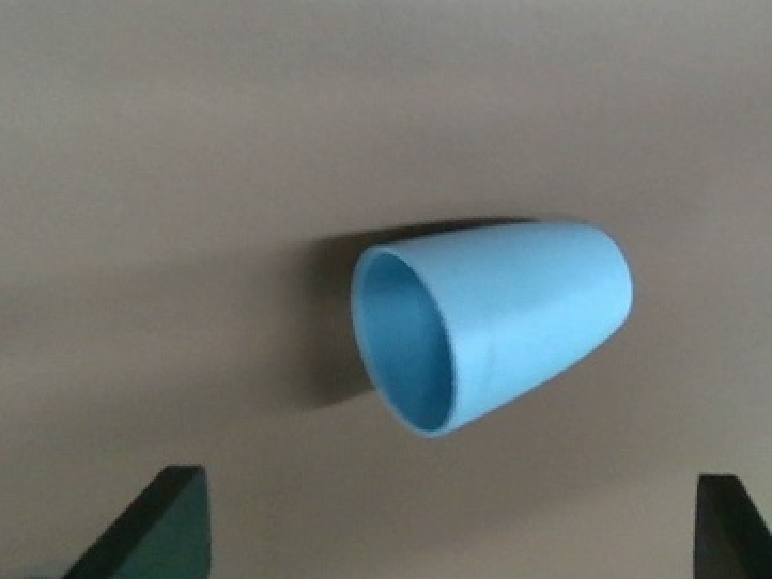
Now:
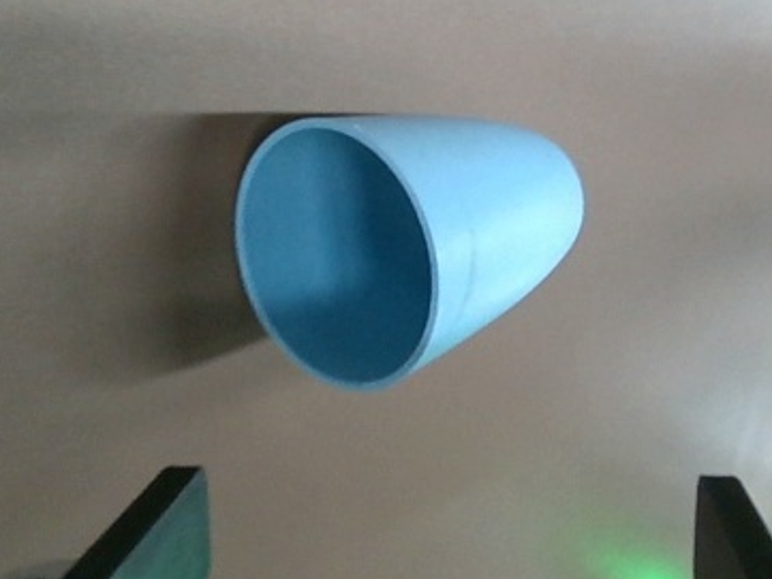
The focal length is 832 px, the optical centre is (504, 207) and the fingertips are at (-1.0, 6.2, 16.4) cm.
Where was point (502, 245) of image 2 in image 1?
[525, 337]
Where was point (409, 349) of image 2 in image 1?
[445, 412]
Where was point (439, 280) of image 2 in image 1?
[458, 368]
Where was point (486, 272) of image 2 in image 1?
[508, 358]
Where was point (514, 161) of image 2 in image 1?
[548, 263]
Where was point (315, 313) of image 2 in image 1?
[402, 376]
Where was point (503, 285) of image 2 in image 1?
[531, 364]
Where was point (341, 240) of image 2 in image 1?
[416, 326]
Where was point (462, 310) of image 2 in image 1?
[487, 385]
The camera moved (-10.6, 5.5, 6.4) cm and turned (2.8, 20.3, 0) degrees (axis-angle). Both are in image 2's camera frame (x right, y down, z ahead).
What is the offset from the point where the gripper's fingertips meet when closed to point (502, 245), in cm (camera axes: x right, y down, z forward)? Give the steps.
Match in image 1: (525, 337)
Lens distortion: small
With the camera's turn undone = (525, 337) rotated by (-2.8, -20.3, 0) degrees = (219, 388)
Disparity in x = 219 - 502 = -283 px
Pixels from centre = 219 - 504 = -285 px
Depth = (focal length * move right - pixels from centre * move ahead) / disparity = (832 * (-10.6) - (-285) * 6.4) / (-283) = (-8819.2 - (-1824)) / (-283) = -6995.2 / (-283) = 24.7 cm
Right of the camera = (x - centre x) * depth / focal length = (502 - 504) * 24.7 / 832 = -0.1 cm
Down from the camera = (y - centre y) * depth / focal length = (245 - 207) * 24.7 / 832 = 1.1 cm
Offset = (right, down, depth) - fingertips = (-0.1, 1.1, 24.7) - (-1.0, 6.2, 16.4) = (0.9, -5.1, 8.3) cm
Between the fingers? no
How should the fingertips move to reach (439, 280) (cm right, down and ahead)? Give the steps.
Match in image 1: (458, 368)
Lens distortion: small
With the camera's turn undone = (458, 368) rotated by (-2.8, -20.3, 0) degrees = (140, 427)
Disparity in x = 140 - 439 = -299 px
Pixels from centre = 140 - 504 = -364 px
Depth = (focal length * move right - pixels from centre * move ahead) / disparity = (832 * (-10.6) - (-364) * 6.4) / (-299) = (-8819.2 - (-2329.6)) / (-299) = -6489.6 / (-299) = 21.7 cm
Right of the camera = (x - centre x) * depth / focal length = (439 - 504) * 21.7 / 832 = -1.7 cm
Down from the camera = (y - centre y) * depth / focal length = (280 - 207) * 21.7 / 832 = 1.9 cm
Offset = (right, down, depth) - fingertips = (-1.7, 1.9, 21.7) - (-1.0, 6.2, 16.4) = (-0.7, -4.3, 5.3) cm
Between the fingers? no
